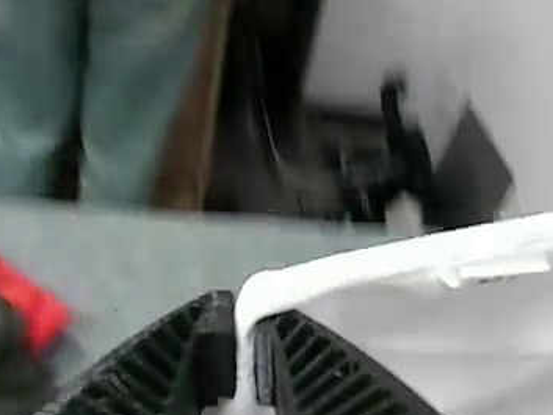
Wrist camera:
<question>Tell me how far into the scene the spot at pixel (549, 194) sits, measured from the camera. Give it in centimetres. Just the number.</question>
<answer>124.9</answer>
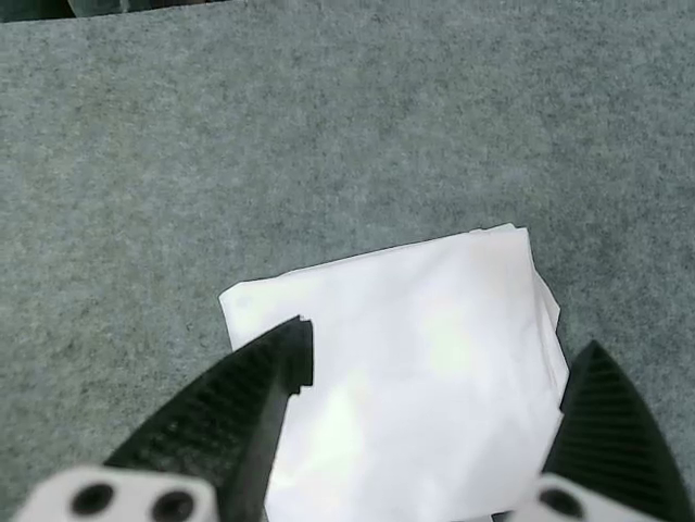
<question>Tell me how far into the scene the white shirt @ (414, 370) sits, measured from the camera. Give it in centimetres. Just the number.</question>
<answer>25.7</answer>
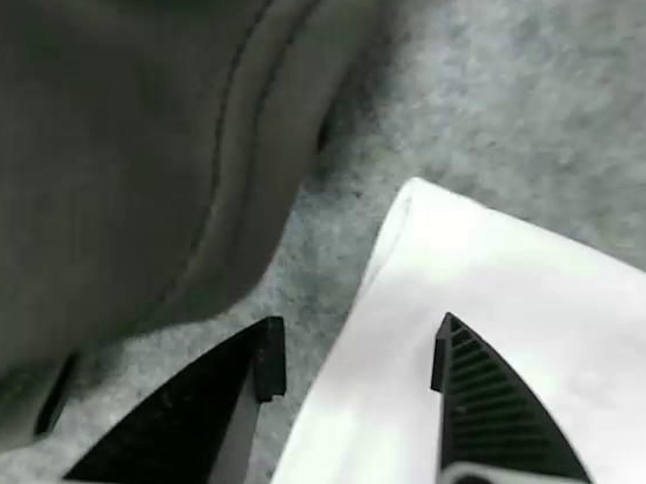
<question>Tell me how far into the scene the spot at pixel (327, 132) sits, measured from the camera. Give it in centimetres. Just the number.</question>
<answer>12.6</answer>
